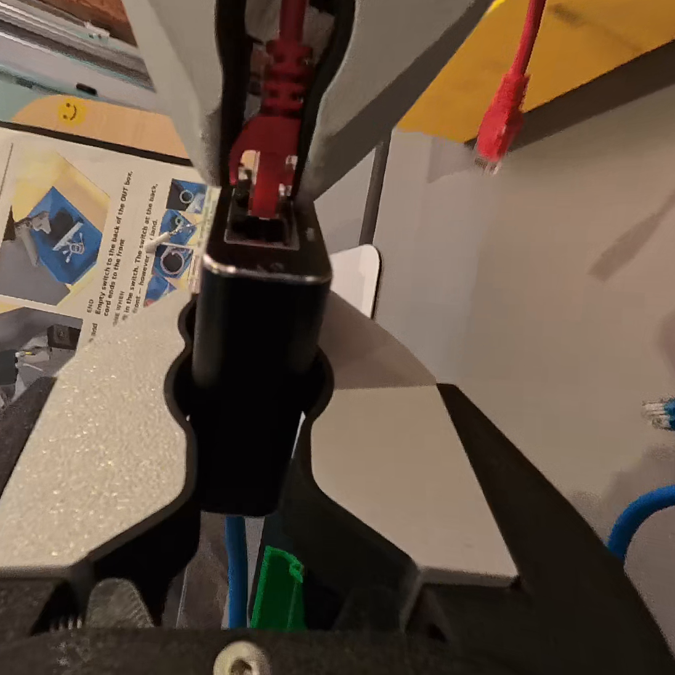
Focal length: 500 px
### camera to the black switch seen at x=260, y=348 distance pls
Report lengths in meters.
From where the picture was taken, the black switch seen at x=260, y=348 is about 0.083 m away.

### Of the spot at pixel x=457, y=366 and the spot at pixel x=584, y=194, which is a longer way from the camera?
Seen from the camera, of the spot at pixel x=457, y=366 and the spot at pixel x=584, y=194 the further one is the spot at pixel x=457, y=366.

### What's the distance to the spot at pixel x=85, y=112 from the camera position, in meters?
The spot at pixel x=85, y=112 appears at a camera distance of 0.387 m.

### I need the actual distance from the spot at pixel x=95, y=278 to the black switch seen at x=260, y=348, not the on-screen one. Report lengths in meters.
From the spot at pixel x=95, y=278 to the black switch seen at x=260, y=348 it is 0.354 m.

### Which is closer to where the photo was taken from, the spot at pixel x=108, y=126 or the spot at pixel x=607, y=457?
Between the spot at pixel x=108, y=126 and the spot at pixel x=607, y=457, the one more in the foreground is the spot at pixel x=607, y=457.

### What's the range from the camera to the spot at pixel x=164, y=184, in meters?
The distance between the lens and the spot at pixel x=164, y=184 is 0.395 m.

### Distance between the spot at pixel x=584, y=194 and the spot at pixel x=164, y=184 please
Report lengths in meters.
The actual distance between the spot at pixel x=584, y=194 and the spot at pixel x=164, y=184 is close to 0.301 m.

